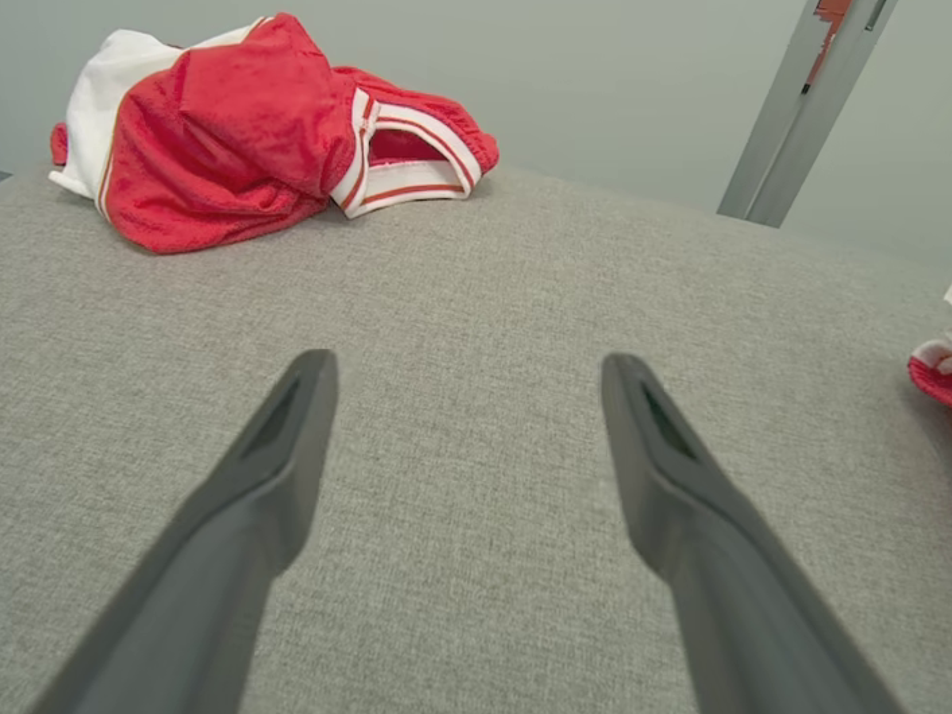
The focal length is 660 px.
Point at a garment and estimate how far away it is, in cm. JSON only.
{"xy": [229, 132], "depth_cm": 29.5}
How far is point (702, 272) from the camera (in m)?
0.357
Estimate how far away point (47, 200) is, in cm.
33.8
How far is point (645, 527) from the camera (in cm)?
8.2
